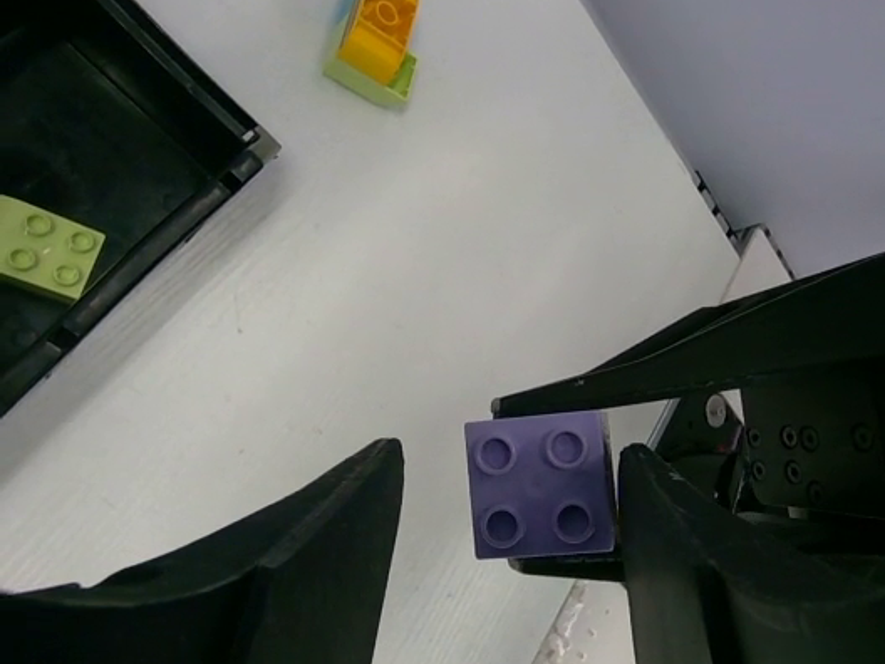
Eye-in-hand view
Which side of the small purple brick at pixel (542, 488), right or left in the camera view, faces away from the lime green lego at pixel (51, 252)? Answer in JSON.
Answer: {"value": "right"}
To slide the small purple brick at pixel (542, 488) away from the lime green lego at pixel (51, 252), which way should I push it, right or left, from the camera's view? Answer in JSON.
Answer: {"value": "right"}
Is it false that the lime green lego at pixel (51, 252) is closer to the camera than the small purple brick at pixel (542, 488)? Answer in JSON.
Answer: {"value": "yes"}
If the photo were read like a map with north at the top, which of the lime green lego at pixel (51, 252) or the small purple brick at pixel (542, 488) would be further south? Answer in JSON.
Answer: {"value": "the small purple brick"}
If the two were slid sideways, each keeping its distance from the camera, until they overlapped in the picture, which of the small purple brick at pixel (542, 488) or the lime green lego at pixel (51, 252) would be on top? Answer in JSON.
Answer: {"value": "the small purple brick"}
